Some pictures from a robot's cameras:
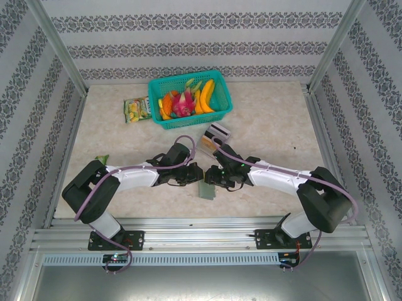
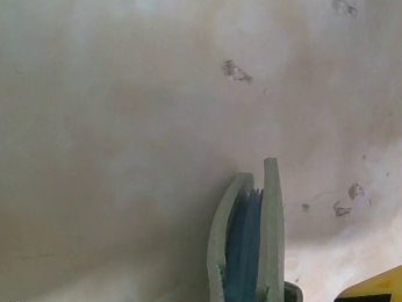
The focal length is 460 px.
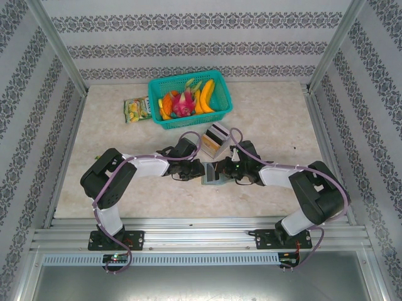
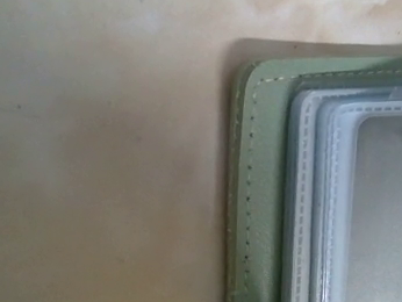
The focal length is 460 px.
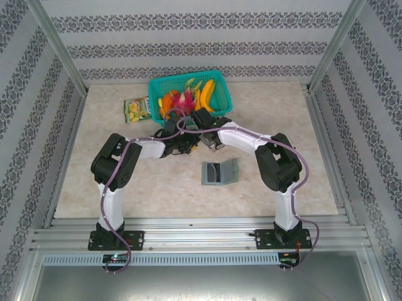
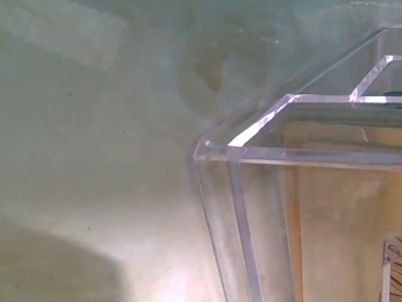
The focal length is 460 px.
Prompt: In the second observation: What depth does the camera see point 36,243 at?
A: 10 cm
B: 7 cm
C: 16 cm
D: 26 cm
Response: A: 10 cm

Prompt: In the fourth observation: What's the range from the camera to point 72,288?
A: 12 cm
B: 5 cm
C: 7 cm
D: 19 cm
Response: C: 7 cm

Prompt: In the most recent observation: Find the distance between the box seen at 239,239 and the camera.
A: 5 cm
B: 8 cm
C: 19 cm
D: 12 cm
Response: D: 12 cm

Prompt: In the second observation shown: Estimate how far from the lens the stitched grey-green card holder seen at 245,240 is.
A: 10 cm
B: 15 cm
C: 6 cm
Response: A: 10 cm

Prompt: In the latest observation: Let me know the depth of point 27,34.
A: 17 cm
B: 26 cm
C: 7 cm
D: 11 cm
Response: C: 7 cm

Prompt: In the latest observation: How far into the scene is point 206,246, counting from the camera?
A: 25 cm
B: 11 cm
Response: B: 11 cm

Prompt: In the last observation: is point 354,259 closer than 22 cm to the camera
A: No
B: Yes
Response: B: Yes

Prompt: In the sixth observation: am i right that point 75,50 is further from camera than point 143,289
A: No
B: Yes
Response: A: No

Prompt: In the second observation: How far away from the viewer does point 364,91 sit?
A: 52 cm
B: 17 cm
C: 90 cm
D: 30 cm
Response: B: 17 cm

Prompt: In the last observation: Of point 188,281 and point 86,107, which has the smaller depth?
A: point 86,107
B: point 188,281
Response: A: point 86,107

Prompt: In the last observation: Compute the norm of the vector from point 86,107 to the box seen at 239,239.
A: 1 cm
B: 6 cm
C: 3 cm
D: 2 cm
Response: B: 6 cm

